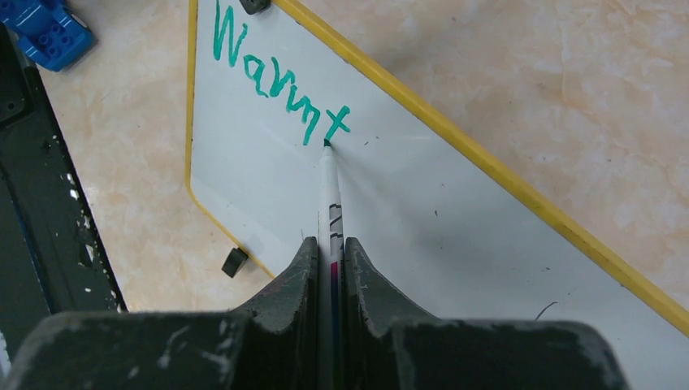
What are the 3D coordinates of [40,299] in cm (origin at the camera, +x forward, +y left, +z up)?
(33.5, 29.4, -9.8)

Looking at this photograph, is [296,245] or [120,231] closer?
[296,245]

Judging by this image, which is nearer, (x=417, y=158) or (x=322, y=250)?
(x=322, y=250)

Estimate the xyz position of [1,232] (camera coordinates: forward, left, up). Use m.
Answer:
(0.344, 0.341, -0.035)

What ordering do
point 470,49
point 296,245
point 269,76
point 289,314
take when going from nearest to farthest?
1. point 289,314
2. point 269,76
3. point 296,245
4. point 470,49

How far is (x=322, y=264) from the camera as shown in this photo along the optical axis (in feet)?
0.372

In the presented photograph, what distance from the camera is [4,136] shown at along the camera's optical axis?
356 mm

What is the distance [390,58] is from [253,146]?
181 millimetres

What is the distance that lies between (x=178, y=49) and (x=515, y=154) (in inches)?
13.42

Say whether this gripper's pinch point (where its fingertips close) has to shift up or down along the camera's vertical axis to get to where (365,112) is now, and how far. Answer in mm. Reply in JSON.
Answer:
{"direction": "up", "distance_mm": 58}

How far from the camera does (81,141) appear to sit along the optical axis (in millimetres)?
352

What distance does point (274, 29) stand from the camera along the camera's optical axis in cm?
15.9

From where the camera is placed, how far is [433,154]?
0.148 metres

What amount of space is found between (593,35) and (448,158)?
28.1 cm

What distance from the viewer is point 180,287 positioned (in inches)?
12.96

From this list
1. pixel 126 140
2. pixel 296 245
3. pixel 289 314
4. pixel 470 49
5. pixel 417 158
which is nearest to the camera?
pixel 289 314

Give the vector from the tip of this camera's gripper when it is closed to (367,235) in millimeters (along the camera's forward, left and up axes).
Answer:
(52, -17, -1)

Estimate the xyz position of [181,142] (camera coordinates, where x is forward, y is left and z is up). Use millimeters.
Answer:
(342, 160, 54)

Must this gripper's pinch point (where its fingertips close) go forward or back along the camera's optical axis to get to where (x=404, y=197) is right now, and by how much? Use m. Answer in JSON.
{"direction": "forward", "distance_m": 0.022}

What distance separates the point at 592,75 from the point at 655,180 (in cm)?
10.5

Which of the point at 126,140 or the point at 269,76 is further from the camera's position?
the point at 126,140

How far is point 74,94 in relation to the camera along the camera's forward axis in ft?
1.171

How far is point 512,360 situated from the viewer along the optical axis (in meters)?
0.032

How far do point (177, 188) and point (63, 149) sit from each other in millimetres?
131

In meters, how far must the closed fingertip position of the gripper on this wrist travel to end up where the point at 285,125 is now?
0.076

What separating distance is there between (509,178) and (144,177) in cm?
33.4

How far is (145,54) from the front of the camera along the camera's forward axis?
0.353 meters
